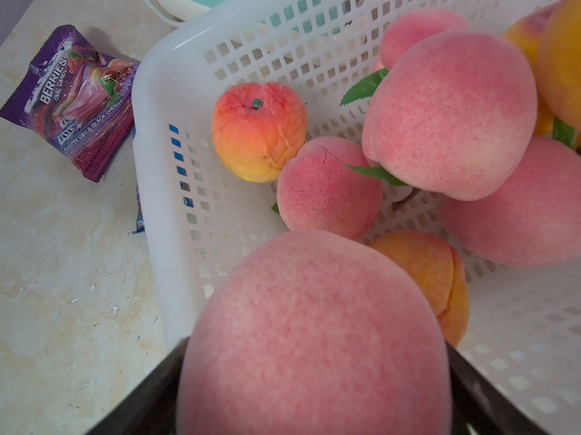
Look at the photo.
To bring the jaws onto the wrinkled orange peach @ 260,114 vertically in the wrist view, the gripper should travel 6 cm up.
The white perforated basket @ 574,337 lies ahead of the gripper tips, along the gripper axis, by 3 cm.
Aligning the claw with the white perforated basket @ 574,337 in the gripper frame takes 14 cm to the right and 3 cm down.
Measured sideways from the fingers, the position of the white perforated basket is 14 cm to the right.
